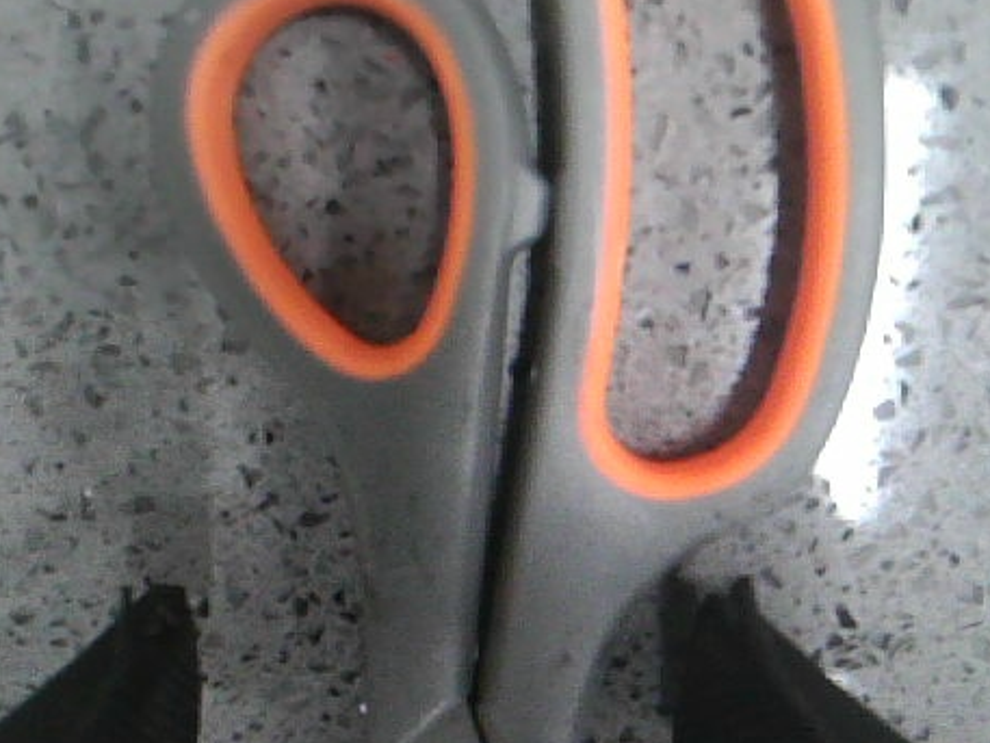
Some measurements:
To aim the arm at the scissors, jog it 8 millimetres right and 9 millimetres up.
Moving straight along its axis, the tool tip reaches the level of the scissors after 7 millimetres.
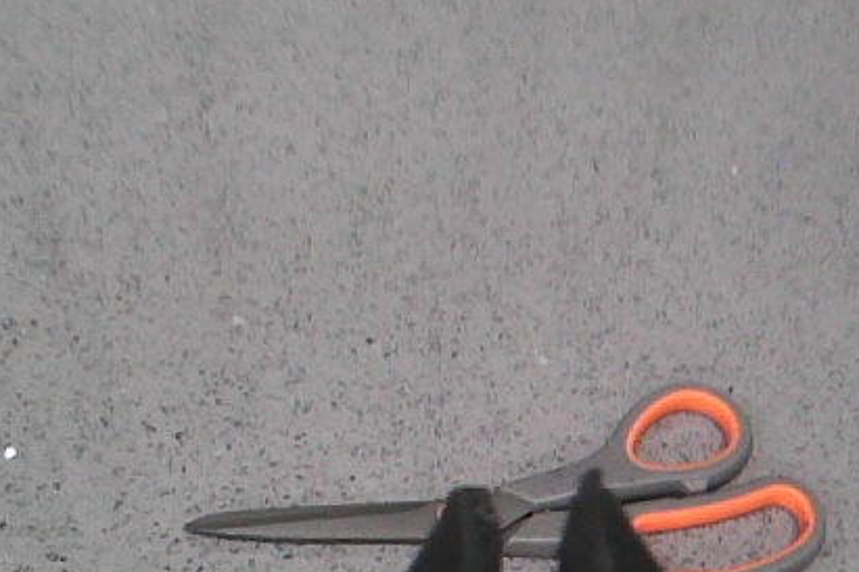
Moving straight along its axis, the tool tip reaches the level of the scissors after 179 millimetres.
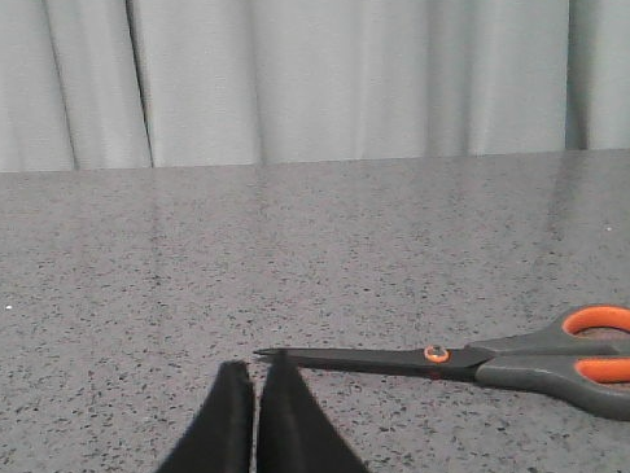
Moving straight along its axis, the tool tip reaches the level of the scissors after 134 millimetres.
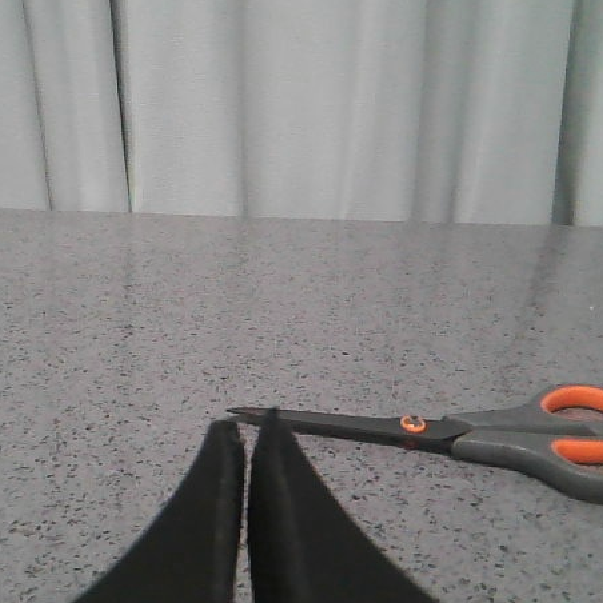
Moving straight along its axis, the tool tip reaches the level of the scissors near [531, 439] after 137 millimetres.
